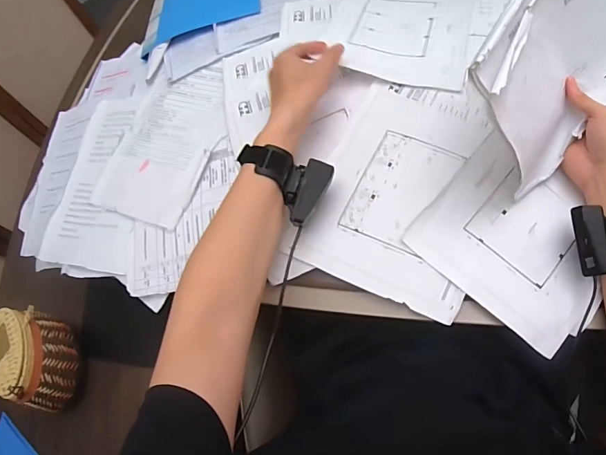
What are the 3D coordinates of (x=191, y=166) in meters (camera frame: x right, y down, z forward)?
(-0.153, -0.081, 0.555)

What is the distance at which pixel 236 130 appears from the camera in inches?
22.25

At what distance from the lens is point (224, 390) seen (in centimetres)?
31.9

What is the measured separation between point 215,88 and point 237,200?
27.9 cm

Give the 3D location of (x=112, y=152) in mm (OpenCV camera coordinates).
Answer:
(-302, -117, 611)

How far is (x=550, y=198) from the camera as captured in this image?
410 mm

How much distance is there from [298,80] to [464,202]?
0.231 meters

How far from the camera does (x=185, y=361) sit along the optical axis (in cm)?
31.4

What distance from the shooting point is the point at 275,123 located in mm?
440

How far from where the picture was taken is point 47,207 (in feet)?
2.015

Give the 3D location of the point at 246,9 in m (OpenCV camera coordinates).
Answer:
(-0.113, -0.370, 0.657)

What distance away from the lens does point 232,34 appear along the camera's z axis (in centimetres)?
63.7

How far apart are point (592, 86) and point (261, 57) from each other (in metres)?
0.452

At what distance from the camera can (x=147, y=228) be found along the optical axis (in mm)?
537

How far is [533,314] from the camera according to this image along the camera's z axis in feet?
1.249
